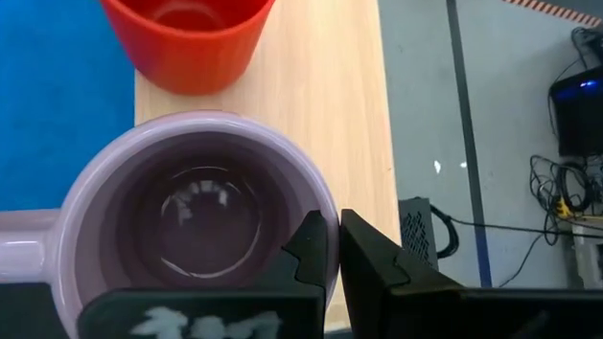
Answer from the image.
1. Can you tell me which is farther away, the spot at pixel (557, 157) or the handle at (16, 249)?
In terms of distance to the camera, between the spot at pixel (557, 157) and the handle at (16, 249) the larger belongs to the spot at pixel (557, 157).
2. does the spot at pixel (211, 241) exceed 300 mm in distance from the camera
no
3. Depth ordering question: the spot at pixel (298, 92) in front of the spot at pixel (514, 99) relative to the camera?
yes
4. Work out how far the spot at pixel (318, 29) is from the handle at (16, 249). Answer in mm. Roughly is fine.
Between the spot at pixel (318, 29) and the handle at (16, 249), the distance is 243 mm.
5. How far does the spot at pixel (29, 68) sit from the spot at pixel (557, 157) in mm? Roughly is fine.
The distance of the spot at pixel (557, 157) from the spot at pixel (29, 68) is about 2303 mm.
